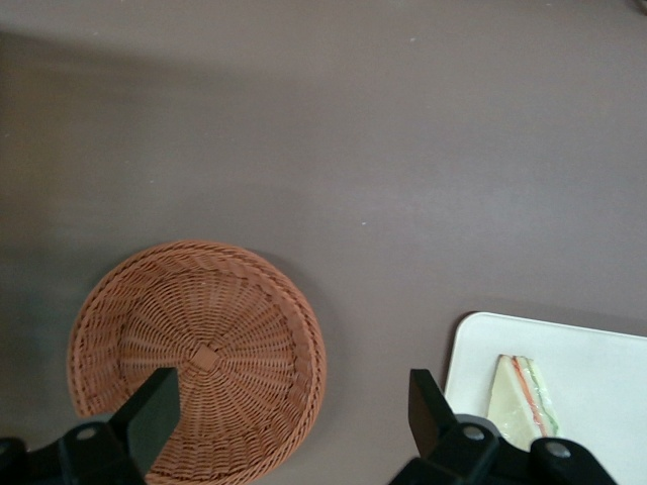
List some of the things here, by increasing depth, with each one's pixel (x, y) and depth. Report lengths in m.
1. brown wicker basket: [245, 344], 0.477 m
2. white tray: [596, 382], 0.510 m

